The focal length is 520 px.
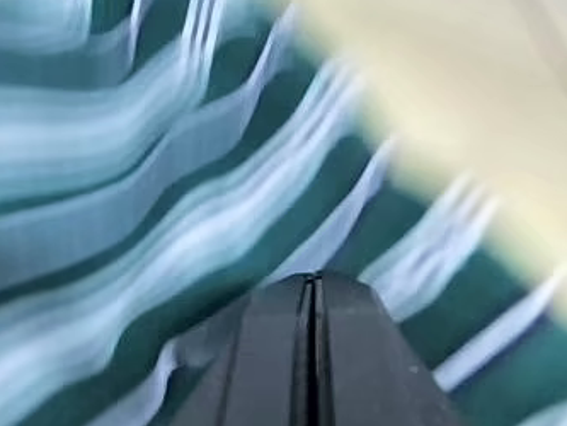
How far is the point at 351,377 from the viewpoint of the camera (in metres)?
0.065

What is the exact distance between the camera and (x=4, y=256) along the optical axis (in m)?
0.134

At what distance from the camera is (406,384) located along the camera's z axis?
0.214 feet

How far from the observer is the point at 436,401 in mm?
65

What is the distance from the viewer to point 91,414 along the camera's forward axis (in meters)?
0.127

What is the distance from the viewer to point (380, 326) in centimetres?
7.5
